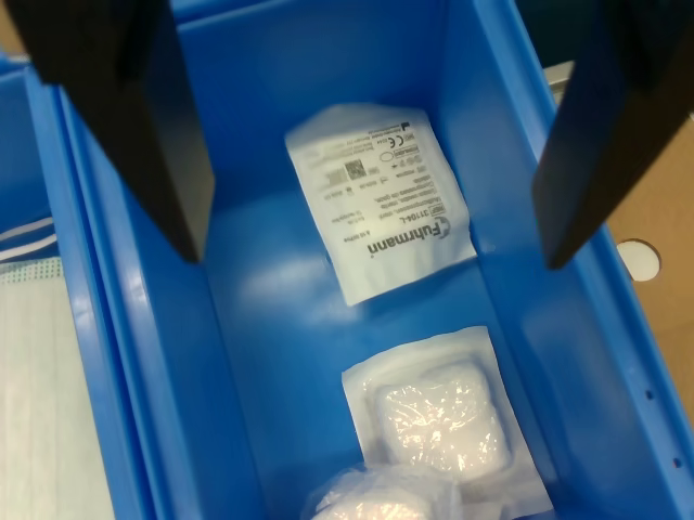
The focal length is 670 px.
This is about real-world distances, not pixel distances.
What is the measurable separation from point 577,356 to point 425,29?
143mm

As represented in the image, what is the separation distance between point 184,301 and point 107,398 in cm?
6.5

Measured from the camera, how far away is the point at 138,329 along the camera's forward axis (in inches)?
7.88

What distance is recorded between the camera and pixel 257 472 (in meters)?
0.292

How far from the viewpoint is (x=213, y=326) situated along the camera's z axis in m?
0.298

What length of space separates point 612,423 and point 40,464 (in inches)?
9.18

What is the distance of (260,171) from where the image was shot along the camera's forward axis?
1.102 ft

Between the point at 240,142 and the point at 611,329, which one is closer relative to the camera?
the point at 611,329

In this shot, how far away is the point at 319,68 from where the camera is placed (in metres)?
0.278

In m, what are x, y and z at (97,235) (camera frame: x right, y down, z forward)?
(-0.076, -0.007, 0.203)

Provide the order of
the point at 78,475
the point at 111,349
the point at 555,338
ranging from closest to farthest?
the point at 111,349 → the point at 555,338 → the point at 78,475

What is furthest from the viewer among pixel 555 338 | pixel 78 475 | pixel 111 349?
pixel 78 475

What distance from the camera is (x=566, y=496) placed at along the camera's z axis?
0.283 m

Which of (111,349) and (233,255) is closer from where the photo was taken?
(111,349)

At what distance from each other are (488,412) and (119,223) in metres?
0.166

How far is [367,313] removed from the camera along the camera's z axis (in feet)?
1.037

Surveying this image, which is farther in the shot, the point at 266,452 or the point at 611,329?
the point at 266,452

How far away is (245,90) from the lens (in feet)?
0.904

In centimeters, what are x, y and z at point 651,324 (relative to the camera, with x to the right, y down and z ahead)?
(15.0, 3.3, 33.7)

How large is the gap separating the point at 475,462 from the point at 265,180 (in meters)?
0.168

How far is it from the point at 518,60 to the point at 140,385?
16.2 centimetres

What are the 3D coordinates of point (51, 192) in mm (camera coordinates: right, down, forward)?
(-92, -21, 208)

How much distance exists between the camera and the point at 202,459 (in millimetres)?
210
